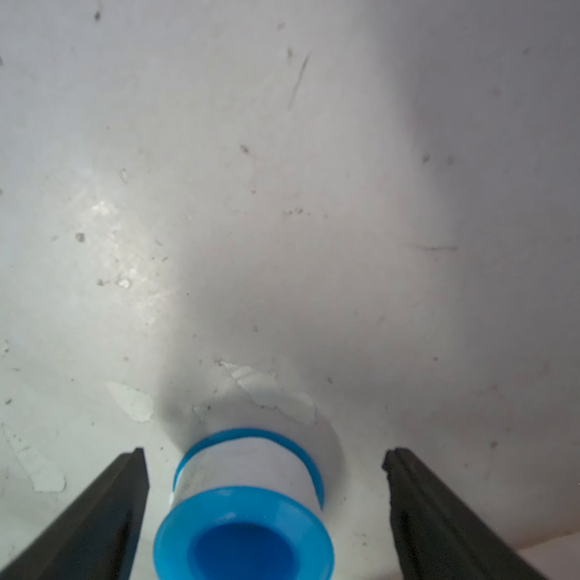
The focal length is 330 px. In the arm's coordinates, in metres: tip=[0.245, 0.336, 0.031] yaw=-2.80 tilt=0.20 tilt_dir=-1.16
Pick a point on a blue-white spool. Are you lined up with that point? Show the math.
Blue-white spool: pixel (258, 512)
Where the gripper would land: (263, 469)
Gap right in the picture ≈ -0.002 m
Gap up in the picture ≈ -0.005 m
Picture right, in the arm's axes = (cos(yaw), sin(yaw)) = (cos(-2.80), sin(-2.80)) = (-0.942, -0.335)
Picture up, in the arm's axes = (-sin(yaw), cos(yaw)) = (0.335, -0.942)
Move = gap right * picture right + gap up * picture up = -0.002 * (-0.942, -0.335) + (-0.005) * (0.335, -0.942) = (0.000, 0.005) m
New position = tip + move = (0.245, 0.336) + (0.000, 0.005) = (0.245, 0.341) m
Length of the move = sqrt(0.000^2 + 0.005^2) = 0.005 m
Lined up (within 0.02 m)? 0.005 < 0.02, so yes
